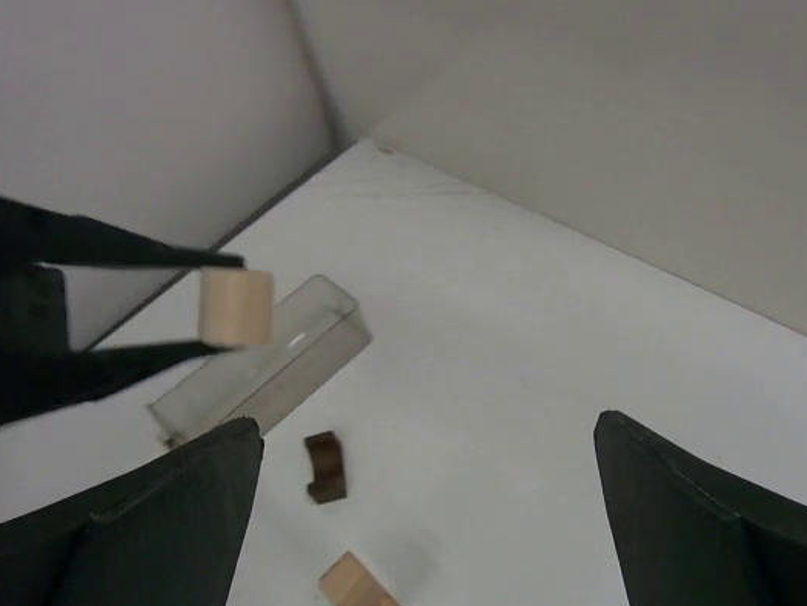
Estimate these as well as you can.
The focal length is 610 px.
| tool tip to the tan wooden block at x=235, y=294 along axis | 95 millimetres |
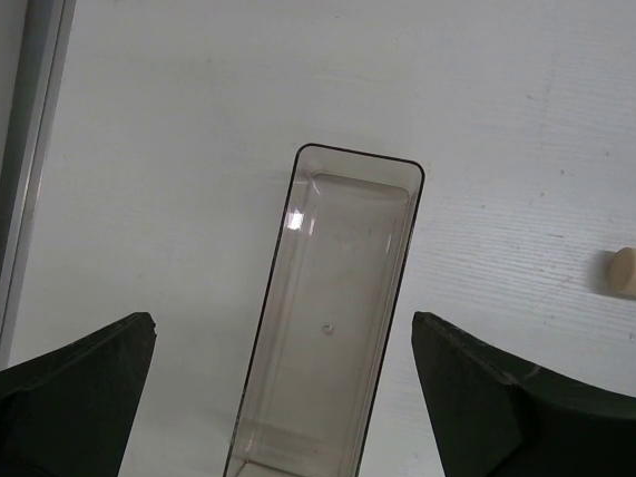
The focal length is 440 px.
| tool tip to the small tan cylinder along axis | 86 millimetres |
